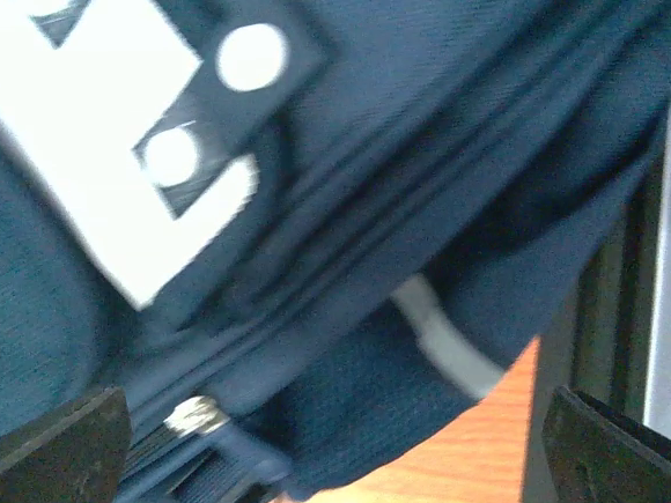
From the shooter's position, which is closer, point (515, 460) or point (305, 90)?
point (305, 90)

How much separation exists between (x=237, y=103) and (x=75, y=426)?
0.262ft

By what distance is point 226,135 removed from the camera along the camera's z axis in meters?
0.12

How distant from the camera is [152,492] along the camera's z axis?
14.7 centimetres

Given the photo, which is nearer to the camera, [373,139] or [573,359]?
[373,139]

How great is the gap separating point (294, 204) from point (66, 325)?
7.4 centimetres

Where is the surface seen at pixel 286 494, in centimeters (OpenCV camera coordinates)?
(-1.7, 8.2, 15.1)

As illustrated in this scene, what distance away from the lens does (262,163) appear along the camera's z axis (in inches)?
4.60

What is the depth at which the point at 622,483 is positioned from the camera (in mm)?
67

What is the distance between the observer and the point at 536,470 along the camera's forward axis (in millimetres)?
192

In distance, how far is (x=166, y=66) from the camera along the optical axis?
4.67 inches

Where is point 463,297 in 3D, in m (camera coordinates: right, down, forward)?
(0.040, 0.015, 0.143)

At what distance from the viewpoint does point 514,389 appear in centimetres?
19.1

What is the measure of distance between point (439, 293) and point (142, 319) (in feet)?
0.30

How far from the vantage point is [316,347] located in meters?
0.13

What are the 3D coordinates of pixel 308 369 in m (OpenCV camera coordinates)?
(-0.009, 0.038, 0.147)

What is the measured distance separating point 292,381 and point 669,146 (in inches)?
8.75

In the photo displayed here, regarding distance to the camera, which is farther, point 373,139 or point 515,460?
point 515,460

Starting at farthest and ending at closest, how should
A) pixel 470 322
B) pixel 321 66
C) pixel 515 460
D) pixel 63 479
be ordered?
pixel 515 460 > pixel 470 322 > pixel 321 66 > pixel 63 479

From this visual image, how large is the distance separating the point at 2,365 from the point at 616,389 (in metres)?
0.24

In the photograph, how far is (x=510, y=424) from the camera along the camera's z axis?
0.19 metres

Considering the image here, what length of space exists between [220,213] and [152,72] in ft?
0.14

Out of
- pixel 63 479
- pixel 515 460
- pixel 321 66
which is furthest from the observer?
pixel 515 460
